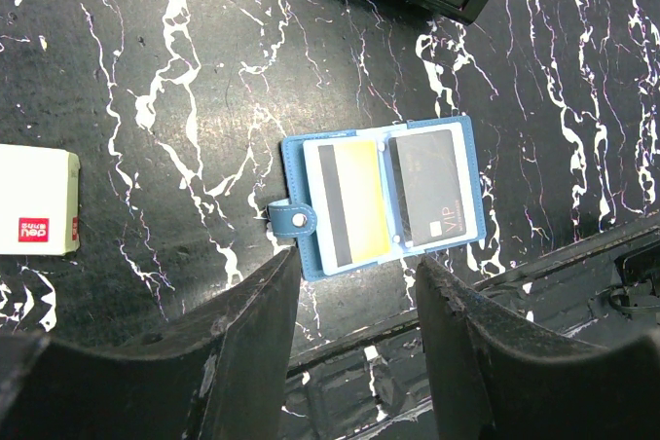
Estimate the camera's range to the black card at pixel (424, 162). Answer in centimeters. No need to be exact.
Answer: 33 cm
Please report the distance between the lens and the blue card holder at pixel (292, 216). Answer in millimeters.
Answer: 269 mm
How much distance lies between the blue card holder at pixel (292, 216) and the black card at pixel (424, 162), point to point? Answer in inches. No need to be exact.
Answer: 5 in
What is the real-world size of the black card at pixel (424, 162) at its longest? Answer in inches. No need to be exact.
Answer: 3 in
